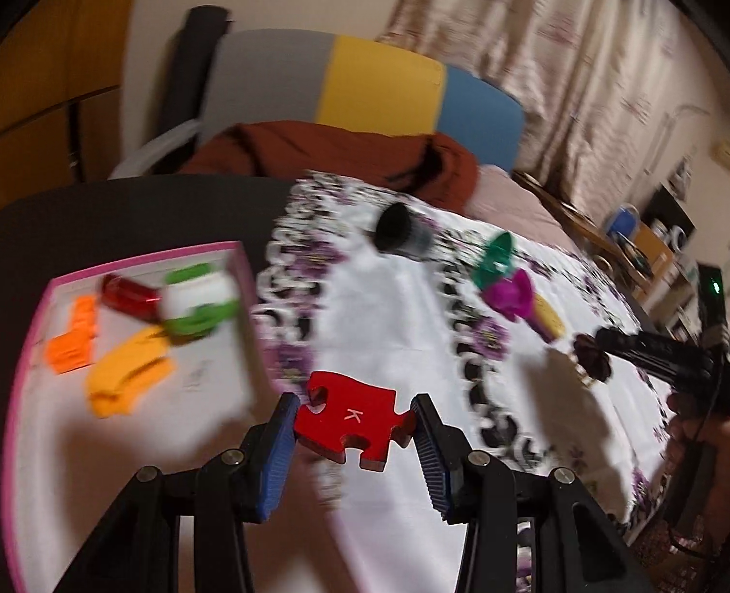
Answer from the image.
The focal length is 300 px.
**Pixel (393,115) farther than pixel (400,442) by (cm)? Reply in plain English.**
Depth-wise, pixel (393,115) exceeds pixel (400,442) by 73.0 cm.

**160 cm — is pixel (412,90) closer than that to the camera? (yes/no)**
yes

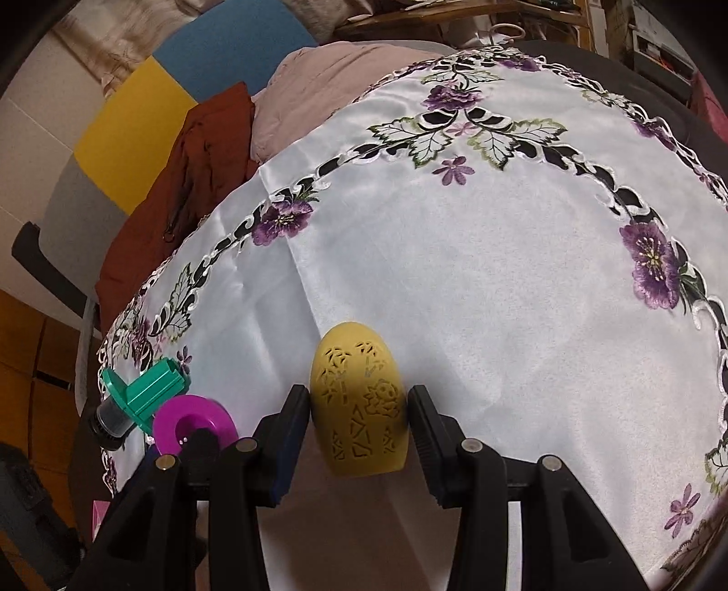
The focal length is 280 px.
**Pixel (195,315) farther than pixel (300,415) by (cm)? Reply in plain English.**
Depth-wise, pixel (195,315) exceeds pixel (300,415) by 12.4 cm.

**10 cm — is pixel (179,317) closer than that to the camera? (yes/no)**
no

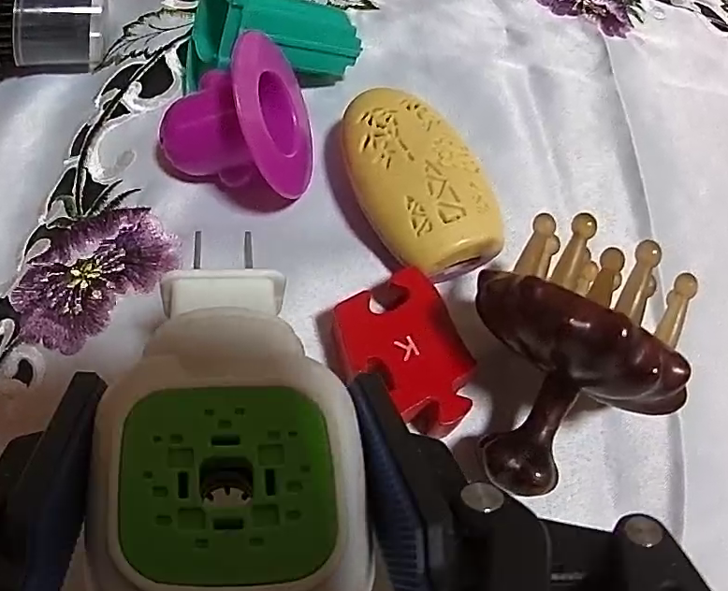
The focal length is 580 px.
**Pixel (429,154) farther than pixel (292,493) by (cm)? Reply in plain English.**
Depth-wise, pixel (429,154) exceeds pixel (292,493) by 9.0 cm.

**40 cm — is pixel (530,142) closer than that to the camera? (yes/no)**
yes

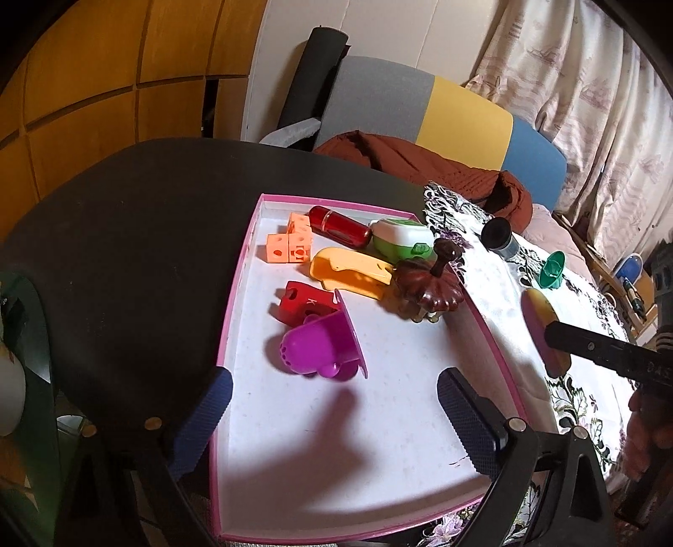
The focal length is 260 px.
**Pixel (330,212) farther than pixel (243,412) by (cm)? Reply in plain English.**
Depth-wise, pixel (330,212) exceeds pixel (243,412) by 13.6 cm.

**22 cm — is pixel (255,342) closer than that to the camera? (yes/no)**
yes

